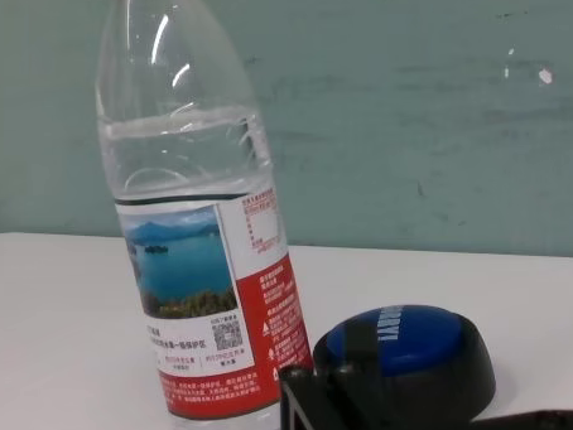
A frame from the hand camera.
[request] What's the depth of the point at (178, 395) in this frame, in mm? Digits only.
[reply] 302
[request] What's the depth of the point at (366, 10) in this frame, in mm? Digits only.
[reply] 559
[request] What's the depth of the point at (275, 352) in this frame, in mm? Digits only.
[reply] 298
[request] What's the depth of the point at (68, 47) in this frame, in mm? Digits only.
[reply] 794
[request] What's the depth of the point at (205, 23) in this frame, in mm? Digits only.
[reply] 292
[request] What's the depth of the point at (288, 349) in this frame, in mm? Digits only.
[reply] 303
